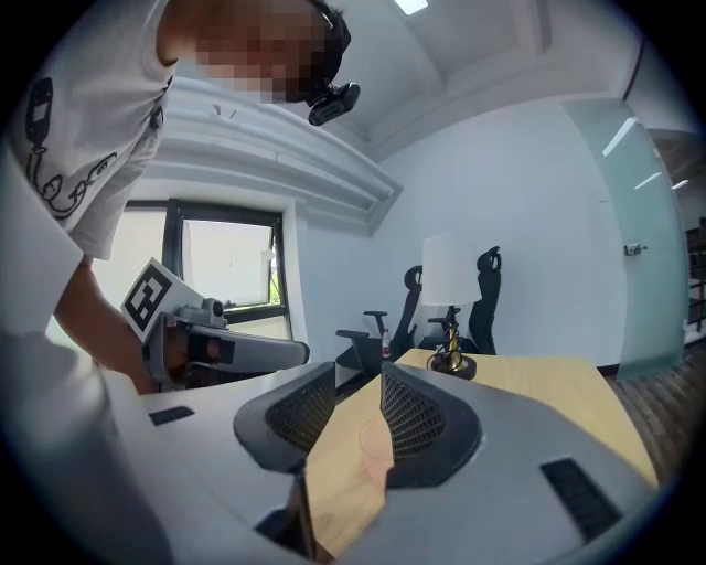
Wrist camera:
For the spot at 322,310 versus the spot at 284,142, closer to the camera is the spot at 284,142.
For the spot at 409,198 versus the spot at 470,163, closer to the camera is the spot at 470,163.
The camera sees the spot at 303,208 at a depth of 1.3 meters.
Measured from the camera, the spot at 243,237 is 1.3 meters away.
